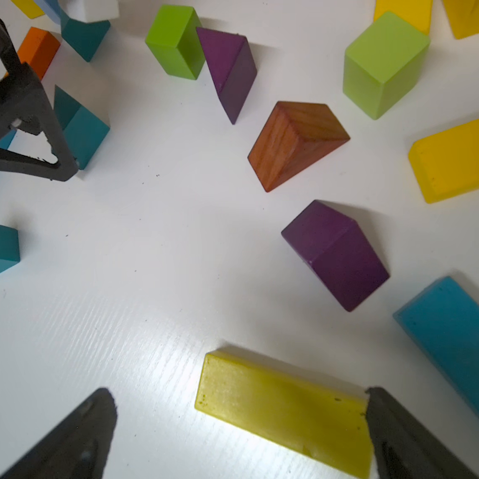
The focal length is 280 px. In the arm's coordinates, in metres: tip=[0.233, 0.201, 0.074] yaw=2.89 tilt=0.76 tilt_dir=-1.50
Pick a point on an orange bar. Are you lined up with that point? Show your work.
Orange bar: at (40, 46)
Where the gripper would land, going straight down: (267, 376)
Gap right in the picture ≈ -0.211 m
Gap up in the picture ≈ 0.262 m
Picture right, in the arm's axes = (cos(yaw), sin(yaw)) = (cos(2.89), sin(2.89)) = (-0.969, 0.249)
Picture up, in the arm's axes = (-sin(yaw), cos(yaw)) = (-0.249, -0.969)
Move = gap right * picture right + gap up * picture up = -0.211 * (-0.969, 0.249) + 0.262 * (-0.249, -0.969) = (0.139, -0.306) m
New position = tip + move = (0.233, 0.201) + (0.139, -0.306) = (0.372, -0.105) m
Distance to move = sqrt(0.139^2 + (-0.306)^2) = 0.336 m
Lined up (within 0.02 m)? 0.336 >= 0.02, so no
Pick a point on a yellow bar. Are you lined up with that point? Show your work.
Yellow bar: at (456, 152)
Where the gripper would land, going straight down: (267, 376)
Gap right in the picture ≈ 0.098 m
Gap up in the picture ≈ 0.103 m
Picture right, in the arm's axes = (cos(yaw), sin(yaw)) = (cos(2.89), sin(2.89)) = (-0.969, 0.249)
Picture up, in the arm's axes = (-sin(yaw), cos(yaw)) = (-0.249, -0.969)
Move = gap right * picture right + gap up * picture up = 0.098 * (-0.969, 0.249) + 0.103 * (-0.249, -0.969) = (-0.121, -0.075) m
New position = tip + move = (0.233, 0.201) + (-0.121, -0.075) = (0.112, 0.126) m
Distance to move = sqrt((-0.121)^2 + (-0.075)^2) = 0.142 m
Lined up (within 0.02 m)? 0.142 >= 0.02, so no
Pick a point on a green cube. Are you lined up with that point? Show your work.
Green cube: at (386, 55)
Where the gripper would land, going straight down: (267, 376)
Gap right in the picture ≈ 0.070 m
Gap up in the picture ≈ 0.151 m
Picture right, in the arm's axes = (cos(yaw), sin(yaw)) = (cos(2.89), sin(2.89)) = (-0.969, 0.249)
Picture up, in the arm's axes = (-sin(yaw), cos(yaw)) = (-0.249, -0.969)
Move = gap right * picture right + gap up * picture up = 0.070 * (-0.969, 0.249) + 0.151 * (-0.249, -0.969) = (-0.105, -0.129) m
New position = tip + move = (0.233, 0.201) + (-0.105, -0.129) = (0.128, 0.072) m
Distance to move = sqrt((-0.105)^2 + (-0.129)^2) = 0.166 m
Lined up (within 0.02 m)? 0.166 >= 0.02, so no
